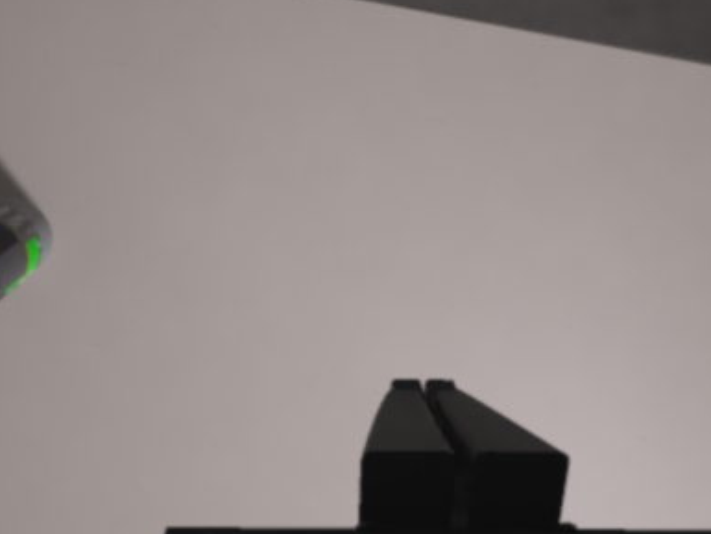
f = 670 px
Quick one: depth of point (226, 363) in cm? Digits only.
38.6
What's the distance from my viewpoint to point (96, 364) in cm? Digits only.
38.5
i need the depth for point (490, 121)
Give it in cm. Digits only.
33.4
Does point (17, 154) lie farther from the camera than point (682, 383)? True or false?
False
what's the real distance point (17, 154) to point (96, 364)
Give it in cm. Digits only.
12.8
